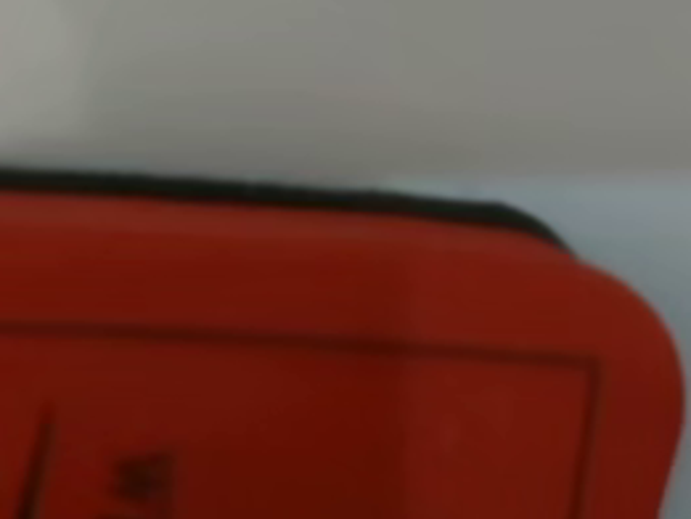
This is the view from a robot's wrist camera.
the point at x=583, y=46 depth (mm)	125
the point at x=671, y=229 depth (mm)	130
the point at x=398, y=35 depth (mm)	122
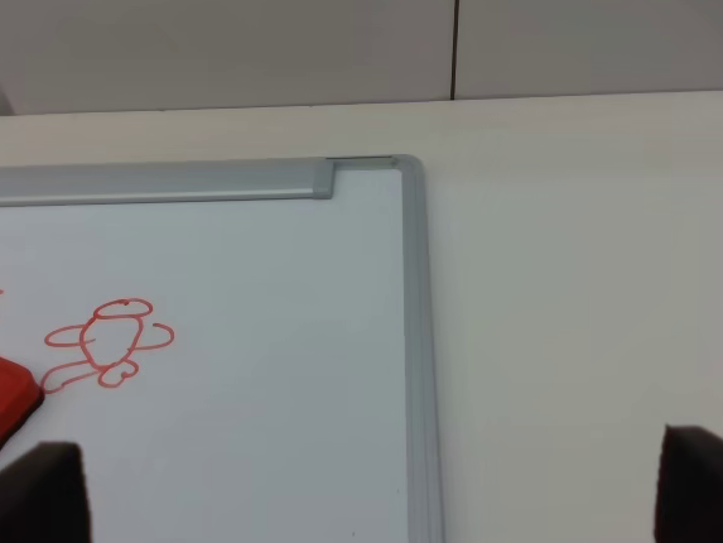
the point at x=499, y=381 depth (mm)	459
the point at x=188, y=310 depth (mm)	514
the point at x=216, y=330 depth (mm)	500
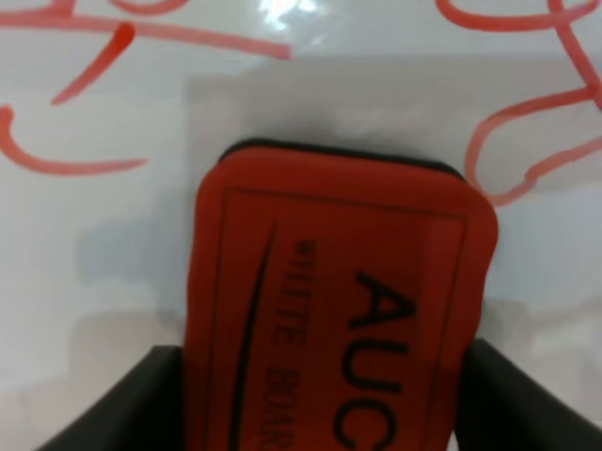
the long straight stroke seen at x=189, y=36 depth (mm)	120
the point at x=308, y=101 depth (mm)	125
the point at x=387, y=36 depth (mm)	121
